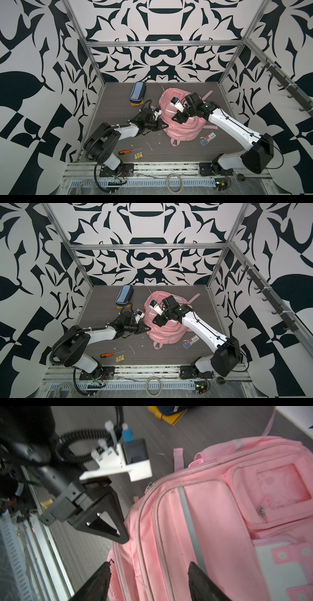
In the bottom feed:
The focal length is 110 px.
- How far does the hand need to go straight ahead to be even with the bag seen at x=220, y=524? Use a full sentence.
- The axial distance from the jaws to the bag seen at x=220, y=524 is 3.0 in.
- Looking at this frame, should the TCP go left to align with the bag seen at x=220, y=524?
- no
